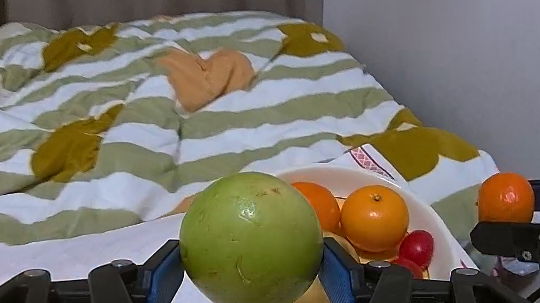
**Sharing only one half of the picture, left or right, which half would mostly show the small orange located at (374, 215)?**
Right

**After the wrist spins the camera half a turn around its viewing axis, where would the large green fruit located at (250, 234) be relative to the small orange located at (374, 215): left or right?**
Right

